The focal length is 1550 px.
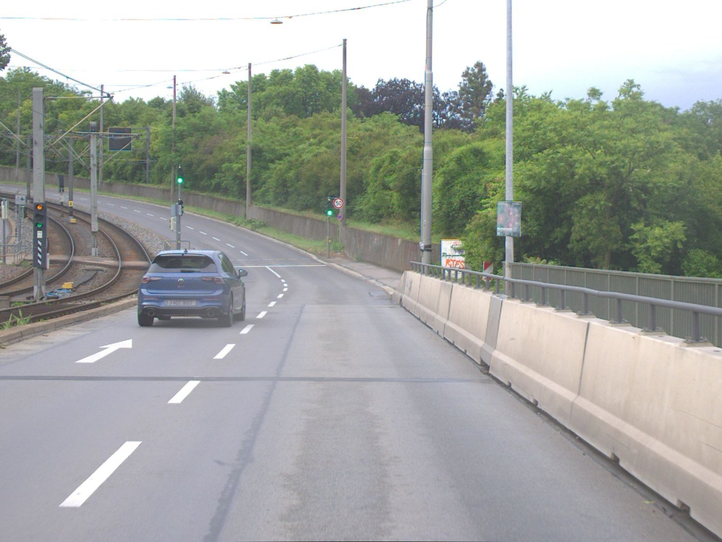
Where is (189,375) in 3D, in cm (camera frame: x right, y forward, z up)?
(-197, 1778, -119)

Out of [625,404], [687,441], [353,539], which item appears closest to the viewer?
[353,539]

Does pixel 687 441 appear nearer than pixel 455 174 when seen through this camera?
Yes

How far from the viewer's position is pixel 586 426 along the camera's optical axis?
12.4 m

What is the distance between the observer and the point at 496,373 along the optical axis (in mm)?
18435

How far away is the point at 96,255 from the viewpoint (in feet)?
252

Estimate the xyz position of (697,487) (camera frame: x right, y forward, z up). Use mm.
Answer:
(1888, 8676, -1205)

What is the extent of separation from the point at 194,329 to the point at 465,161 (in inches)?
1455

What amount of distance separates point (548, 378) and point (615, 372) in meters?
3.26

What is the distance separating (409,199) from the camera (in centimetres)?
7509

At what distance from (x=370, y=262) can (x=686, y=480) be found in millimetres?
66259

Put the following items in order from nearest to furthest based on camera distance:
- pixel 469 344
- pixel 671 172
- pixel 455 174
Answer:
1. pixel 469 344
2. pixel 671 172
3. pixel 455 174

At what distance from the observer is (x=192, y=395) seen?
15530 millimetres

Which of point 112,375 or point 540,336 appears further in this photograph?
point 112,375

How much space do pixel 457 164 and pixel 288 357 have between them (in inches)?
1680

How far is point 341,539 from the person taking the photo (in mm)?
7982

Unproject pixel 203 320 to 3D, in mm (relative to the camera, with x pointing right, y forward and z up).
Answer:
(-3035, 29787, -937)

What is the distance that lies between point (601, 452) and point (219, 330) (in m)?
16.1

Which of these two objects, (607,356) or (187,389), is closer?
(607,356)

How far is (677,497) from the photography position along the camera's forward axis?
29.9 feet

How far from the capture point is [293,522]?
27.8 feet

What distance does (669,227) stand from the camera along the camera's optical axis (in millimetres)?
42424

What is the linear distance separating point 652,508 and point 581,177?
118 feet
